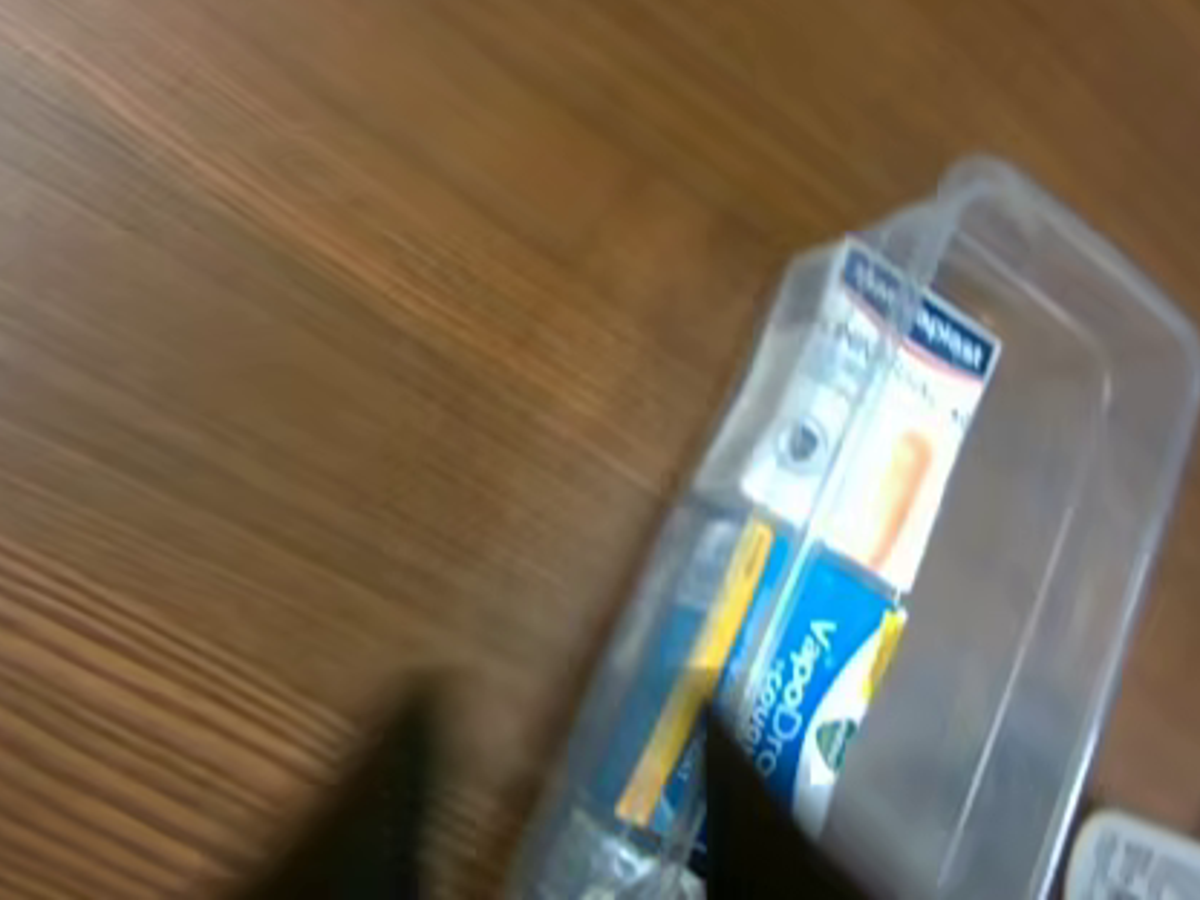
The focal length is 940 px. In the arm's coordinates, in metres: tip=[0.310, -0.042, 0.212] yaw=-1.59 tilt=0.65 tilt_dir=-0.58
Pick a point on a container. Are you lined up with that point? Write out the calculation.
Container: pixel (950, 812)
Spot straight below the gripper: (301, 538)
Error right in the picture ≈ 0.274 m
Error up in the picture ≈ -0.124 m
Picture right, in the arm's axes = (cos(yaw), sin(yaw)) = (cos(-1.59), sin(-1.59)) = (-0.019, -1.000)
Picture up, in the arm's axes = (-sin(yaw), cos(yaw)) = (1.000, -0.019)
Move = error right × picture right + error up × picture up = 0.274 × (-0.019, -1.000) + (-0.124) × (1.000, -0.019) = (-0.129, -0.272) m
New position = tip + move = (0.310, -0.042) + (-0.129, -0.272) = (0.181, -0.314) m
Distance to move = √((-0.129)² + (-0.272)²) = 0.301 m
Lined up (within 0.02 m)? 0.301 ≥ 0.02, so no
